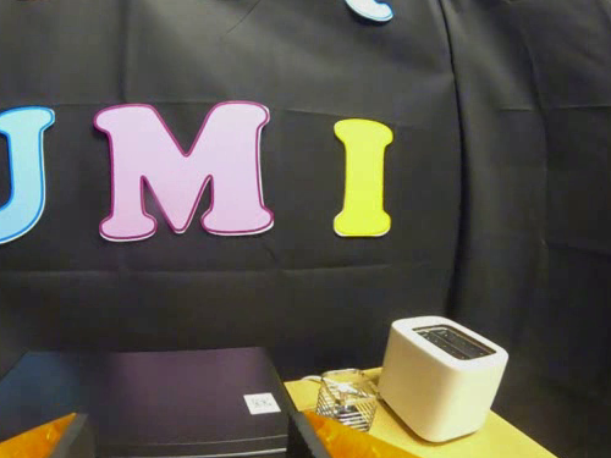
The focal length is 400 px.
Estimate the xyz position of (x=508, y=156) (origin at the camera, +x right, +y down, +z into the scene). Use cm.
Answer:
(58.2, -23.0, 99.7)

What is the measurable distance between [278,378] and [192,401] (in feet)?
0.329

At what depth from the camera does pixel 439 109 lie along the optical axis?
3.316ft

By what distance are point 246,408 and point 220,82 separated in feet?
2.315

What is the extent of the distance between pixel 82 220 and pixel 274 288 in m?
0.424

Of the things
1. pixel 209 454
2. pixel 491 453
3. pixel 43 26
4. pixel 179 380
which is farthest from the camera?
pixel 43 26

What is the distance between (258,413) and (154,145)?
60.6cm

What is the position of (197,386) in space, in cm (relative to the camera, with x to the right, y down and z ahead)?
(-10.1, 18.2, 36.3)

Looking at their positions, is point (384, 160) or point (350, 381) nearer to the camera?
point (350, 381)

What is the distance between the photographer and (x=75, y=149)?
2.163 feet

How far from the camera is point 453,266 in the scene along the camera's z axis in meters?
1.053

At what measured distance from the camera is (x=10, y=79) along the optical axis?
58.4cm

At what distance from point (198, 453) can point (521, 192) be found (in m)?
1.051

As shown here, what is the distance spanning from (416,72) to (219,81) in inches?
21.41

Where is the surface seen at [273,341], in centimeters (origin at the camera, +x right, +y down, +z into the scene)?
(-6.2, 27.9, 84.0)

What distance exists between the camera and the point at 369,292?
36.70 inches

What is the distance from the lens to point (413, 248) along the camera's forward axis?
0.984 metres

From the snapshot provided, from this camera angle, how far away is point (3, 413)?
0.250 m

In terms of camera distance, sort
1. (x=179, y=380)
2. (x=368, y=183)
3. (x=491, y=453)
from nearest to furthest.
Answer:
(x=179, y=380), (x=491, y=453), (x=368, y=183)

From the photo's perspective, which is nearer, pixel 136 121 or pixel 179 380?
pixel 179 380

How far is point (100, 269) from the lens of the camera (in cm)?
69.5

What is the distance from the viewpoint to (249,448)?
0.879 feet

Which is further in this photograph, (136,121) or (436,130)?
(436,130)
